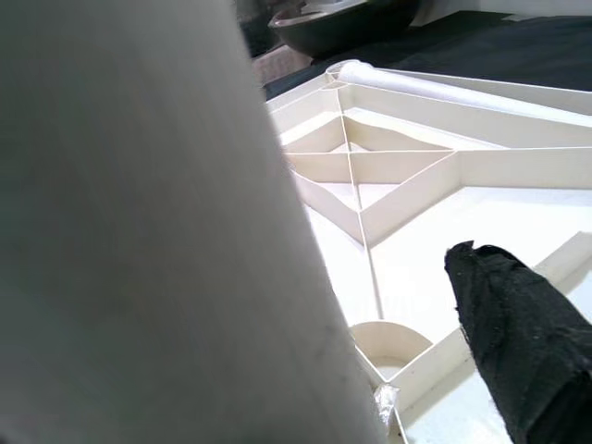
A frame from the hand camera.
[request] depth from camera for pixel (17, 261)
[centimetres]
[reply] 4.9
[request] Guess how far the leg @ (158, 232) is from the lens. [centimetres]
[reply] 5.1
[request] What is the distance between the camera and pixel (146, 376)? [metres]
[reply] 0.056
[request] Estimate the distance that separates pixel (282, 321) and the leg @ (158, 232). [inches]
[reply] 1.0
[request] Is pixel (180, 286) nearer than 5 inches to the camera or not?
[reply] Yes
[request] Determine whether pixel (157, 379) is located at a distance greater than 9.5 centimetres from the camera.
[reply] No
